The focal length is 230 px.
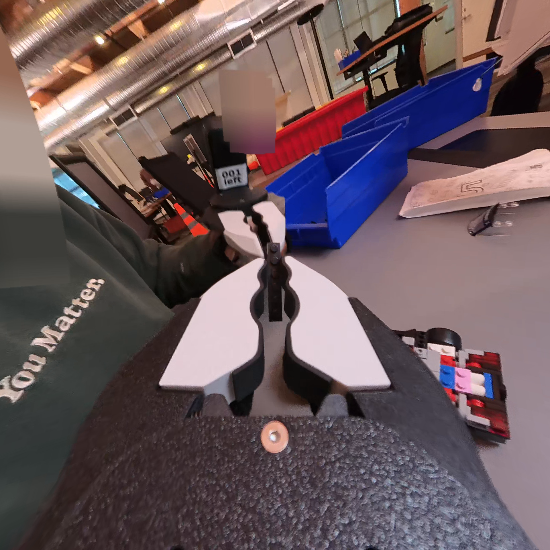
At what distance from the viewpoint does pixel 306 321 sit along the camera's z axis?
84 millimetres

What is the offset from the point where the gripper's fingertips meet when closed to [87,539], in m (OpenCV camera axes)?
(-0.030, 0.051, -0.107)

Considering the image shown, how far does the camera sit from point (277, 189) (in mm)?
517

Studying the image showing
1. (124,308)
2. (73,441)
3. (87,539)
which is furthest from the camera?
(124,308)

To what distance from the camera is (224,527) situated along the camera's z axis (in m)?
0.038

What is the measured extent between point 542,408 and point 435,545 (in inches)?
6.85

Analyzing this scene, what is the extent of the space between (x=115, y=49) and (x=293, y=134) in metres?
5.716

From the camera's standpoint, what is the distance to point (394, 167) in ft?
1.410

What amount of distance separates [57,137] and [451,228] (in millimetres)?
6890

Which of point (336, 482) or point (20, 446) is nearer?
point (336, 482)

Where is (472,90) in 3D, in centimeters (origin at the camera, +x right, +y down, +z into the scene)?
(45.1, -42.1, 52.6)

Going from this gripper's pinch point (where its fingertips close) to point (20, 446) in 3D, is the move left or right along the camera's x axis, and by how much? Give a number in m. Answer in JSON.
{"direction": "left", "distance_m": 0.173}

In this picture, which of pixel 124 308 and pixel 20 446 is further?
pixel 124 308

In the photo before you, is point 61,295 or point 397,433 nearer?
point 397,433

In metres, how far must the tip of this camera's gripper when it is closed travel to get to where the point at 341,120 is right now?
0.837

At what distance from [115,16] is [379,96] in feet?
11.015

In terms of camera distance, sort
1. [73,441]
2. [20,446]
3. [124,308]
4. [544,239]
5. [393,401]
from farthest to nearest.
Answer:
[124,308]
[544,239]
[73,441]
[20,446]
[393,401]

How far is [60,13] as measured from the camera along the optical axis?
7.828 ft

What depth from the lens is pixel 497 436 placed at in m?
0.130

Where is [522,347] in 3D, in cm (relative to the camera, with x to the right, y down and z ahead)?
(17.9, 5.2, 16.7)

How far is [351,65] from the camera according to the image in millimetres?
2780

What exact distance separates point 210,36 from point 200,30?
29.1 cm

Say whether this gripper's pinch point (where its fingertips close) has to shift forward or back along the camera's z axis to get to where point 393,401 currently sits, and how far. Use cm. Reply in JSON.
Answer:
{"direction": "back", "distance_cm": 8.4}

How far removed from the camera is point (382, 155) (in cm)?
38.8

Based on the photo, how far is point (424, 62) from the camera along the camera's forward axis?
10.195ft

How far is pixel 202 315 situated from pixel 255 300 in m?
0.022

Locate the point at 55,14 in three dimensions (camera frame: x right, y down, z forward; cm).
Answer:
(-227.6, -269.4, 238.8)
